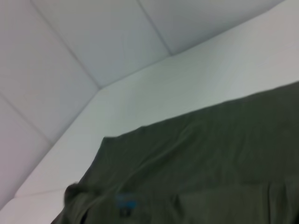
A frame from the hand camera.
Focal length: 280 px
**Could you estimate how far the shirt at 210,154 is from the camera? Use a full sentence.**
The distance between the camera and the shirt at 210,154 comes out to 47 centimeters.

**What is the depth value of the point at 41,123? Use a full sentence.**
Measured from the camera, the point at 41,123 is 104 centimeters away.

**Can you tell me whether the point at 235,51 or the point at 148,53 is closer to the camera? Use a full sentence.**
Comparing the point at 235,51 with the point at 148,53, the nearer to the camera is the point at 235,51.

**How far is the point at 37,43 from me, looking through this camera? Use a full sentence.**
The distance between the lens and the point at 37,43 is 108 centimeters.

**How far away does the point at 279,107 sit from the point where this was shot? Use a full sentence.**
The distance from the camera to the point at 279,107 is 46 centimeters.

**Any idea how far the point at 279,107 is from the shirt at 210,154? Use a full sentence.**
The distance separating the point at 279,107 and the shirt at 210,154 is roughly 14 centimeters.

